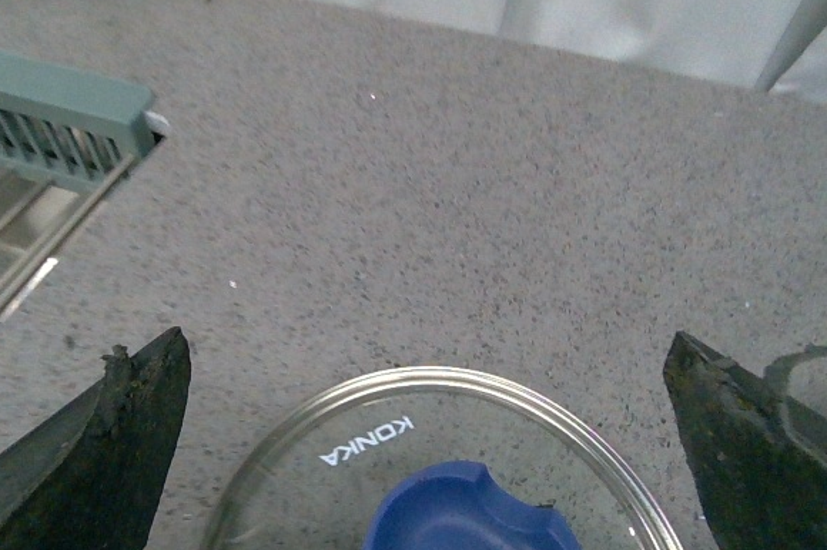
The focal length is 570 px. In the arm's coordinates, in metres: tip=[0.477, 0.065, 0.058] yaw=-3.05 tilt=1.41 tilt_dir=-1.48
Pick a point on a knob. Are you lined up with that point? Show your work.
Knob: at (471, 529)
Spot straight below the gripper: (404, 527)
Gap right in the picture ≈ 0.017 m
Gap up in the picture ≈ 0.000 m
Picture right, in the arm's axes = (cos(yaw), sin(yaw)) = (cos(-3.05), sin(-3.05)) = (-0.996, -0.091)
Picture up, in the arm's axes = (-sin(yaw), cos(yaw)) = (0.091, -0.996)
Move = gap right · picture right + gap up · picture up = 0.017 · (-0.996, -0.091) + 0.000 · (0.091, -0.996) = (-0.017, -0.002) m
New position = tip + move = (0.477, 0.065) + (-0.017, -0.002) = (0.460, 0.063) m
Length of the move = √((-0.017)² + (-0.002)²) = 0.017 m
Lined up (within 0.02 m)? 0.017 < 0.02, so yes
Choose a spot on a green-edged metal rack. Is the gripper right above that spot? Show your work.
Green-edged metal rack: at (14, 181)
Spot straight below the gripper: (404, 527)
Gap right in the picture ≈ -0.256 m
Gap up in the picture ≈ 0.267 m
Picture right, in the arm's axes = (cos(yaw), sin(yaw)) = (cos(-3.05), sin(-3.05)) = (-0.996, -0.091)
Picture up, in the arm's axes = (-sin(yaw), cos(yaw)) = (0.091, -0.996)
Move = gap right · picture right + gap up · picture up = -0.256 · (-0.996, -0.091) + 0.267 · (0.091, -0.996) = (0.279, -0.243) m
New position = tip + move = (0.477, 0.065) + (0.279, -0.243) = (0.756, -0.178) m
Length of the move = √(0.279² + (-0.243)²) = 0.370 m
Lined up (within 0.02 m)? 0.370 ≥ 0.02, so no
